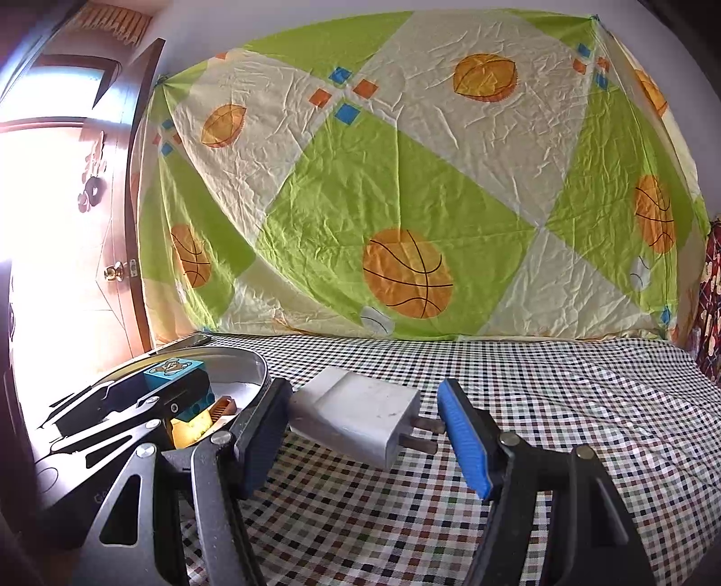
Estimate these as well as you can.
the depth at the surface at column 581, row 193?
The surface at column 581, row 193 sits about 343mm away.

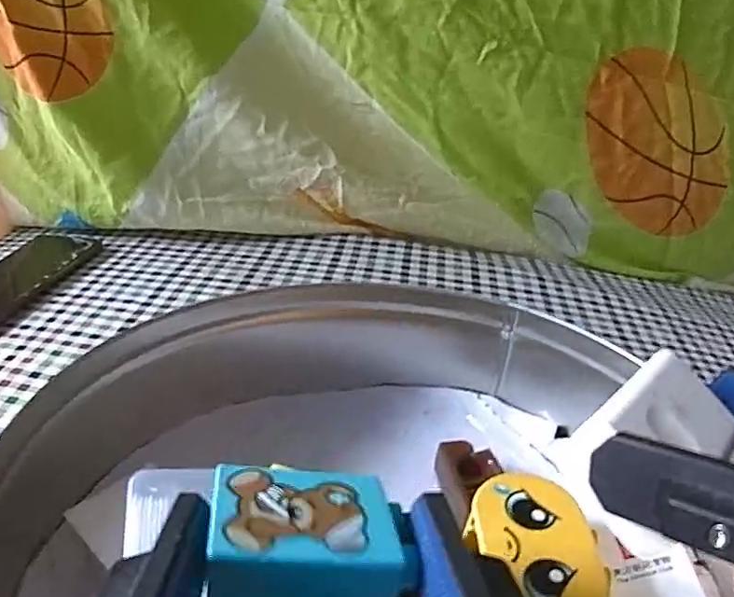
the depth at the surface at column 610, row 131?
The surface at column 610, row 131 sits about 419mm away.

